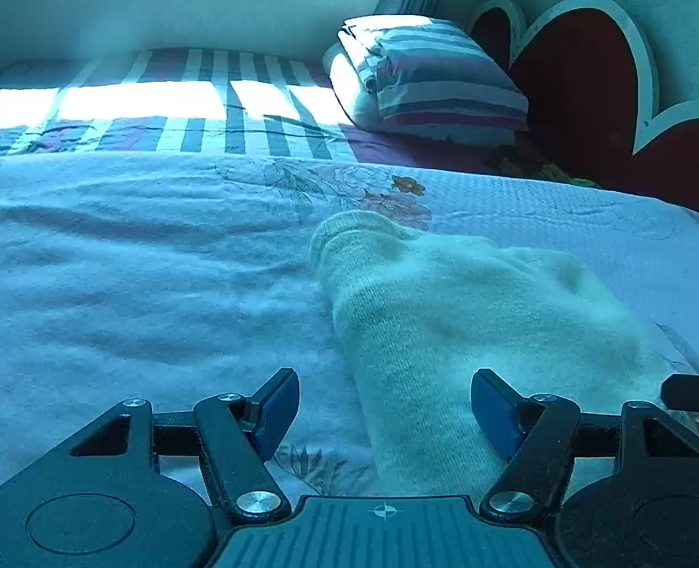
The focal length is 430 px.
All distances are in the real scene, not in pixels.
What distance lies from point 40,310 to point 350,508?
0.646ft

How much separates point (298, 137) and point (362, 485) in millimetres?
970

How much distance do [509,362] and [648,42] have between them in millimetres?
1331

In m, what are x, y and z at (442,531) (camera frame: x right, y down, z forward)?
(0.013, 0.038, 0.057)

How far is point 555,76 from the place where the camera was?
1.211 m

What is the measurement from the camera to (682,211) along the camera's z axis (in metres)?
0.518

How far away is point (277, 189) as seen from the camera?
1.015ft

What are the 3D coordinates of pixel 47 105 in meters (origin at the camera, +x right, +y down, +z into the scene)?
(-0.871, -0.493, 0.927)

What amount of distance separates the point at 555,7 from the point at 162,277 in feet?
5.097

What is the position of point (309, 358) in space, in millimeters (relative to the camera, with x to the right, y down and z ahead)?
(-19, 36, 207)

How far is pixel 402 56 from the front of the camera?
3.563ft

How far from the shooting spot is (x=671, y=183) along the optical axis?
861mm

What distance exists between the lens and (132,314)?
19.6 cm

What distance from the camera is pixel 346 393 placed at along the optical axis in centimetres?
19.5

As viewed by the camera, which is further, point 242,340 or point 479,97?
point 479,97

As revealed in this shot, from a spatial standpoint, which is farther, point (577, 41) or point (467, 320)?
point (577, 41)

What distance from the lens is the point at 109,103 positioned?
0.991 metres

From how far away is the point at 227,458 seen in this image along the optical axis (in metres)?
0.077

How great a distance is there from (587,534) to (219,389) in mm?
162

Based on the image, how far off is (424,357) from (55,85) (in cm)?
148.1

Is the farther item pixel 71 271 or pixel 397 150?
pixel 397 150

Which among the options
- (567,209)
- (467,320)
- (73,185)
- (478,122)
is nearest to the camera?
(467,320)

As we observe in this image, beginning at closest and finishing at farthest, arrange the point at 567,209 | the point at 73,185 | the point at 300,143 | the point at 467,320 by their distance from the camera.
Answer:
the point at 467,320, the point at 73,185, the point at 567,209, the point at 300,143
